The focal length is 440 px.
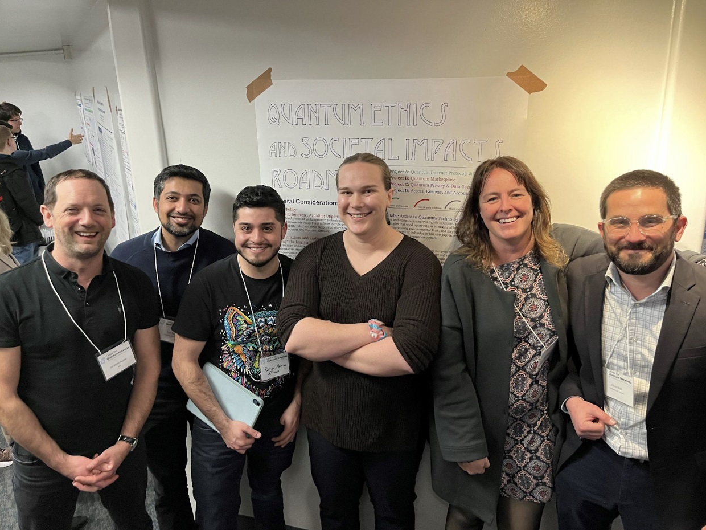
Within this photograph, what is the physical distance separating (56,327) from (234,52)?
1.36m

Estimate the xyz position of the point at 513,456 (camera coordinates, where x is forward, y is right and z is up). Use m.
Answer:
(1.59, 0.58, -0.69)

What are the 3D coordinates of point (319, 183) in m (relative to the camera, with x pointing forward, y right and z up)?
(2.03, -0.15, 0.38)

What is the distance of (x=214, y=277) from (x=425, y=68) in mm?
1186

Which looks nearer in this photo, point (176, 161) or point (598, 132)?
point (598, 132)

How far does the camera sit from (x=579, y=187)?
5.65 feet

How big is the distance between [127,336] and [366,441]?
97 cm

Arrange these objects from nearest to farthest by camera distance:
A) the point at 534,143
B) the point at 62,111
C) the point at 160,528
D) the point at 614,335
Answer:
the point at 614,335 < the point at 534,143 < the point at 160,528 < the point at 62,111

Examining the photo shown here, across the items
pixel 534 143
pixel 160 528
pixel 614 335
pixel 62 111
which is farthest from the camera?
pixel 62 111

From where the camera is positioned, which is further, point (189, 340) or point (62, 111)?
point (62, 111)

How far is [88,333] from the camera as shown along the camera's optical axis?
1533 millimetres

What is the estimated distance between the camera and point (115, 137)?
3.27m

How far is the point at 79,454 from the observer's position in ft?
5.26

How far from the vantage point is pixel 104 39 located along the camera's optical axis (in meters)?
2.89

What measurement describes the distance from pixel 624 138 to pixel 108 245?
566 centimetres

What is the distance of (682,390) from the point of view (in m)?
1.30

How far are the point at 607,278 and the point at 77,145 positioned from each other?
260 inches

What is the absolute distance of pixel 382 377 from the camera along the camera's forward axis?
1.60 m

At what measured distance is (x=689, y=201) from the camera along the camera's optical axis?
1.62m

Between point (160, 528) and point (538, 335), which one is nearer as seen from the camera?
point (538, 335)

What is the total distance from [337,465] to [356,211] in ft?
3.29

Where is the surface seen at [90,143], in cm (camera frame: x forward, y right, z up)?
(507, -301, 140)

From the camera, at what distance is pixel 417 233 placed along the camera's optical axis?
1.94 m
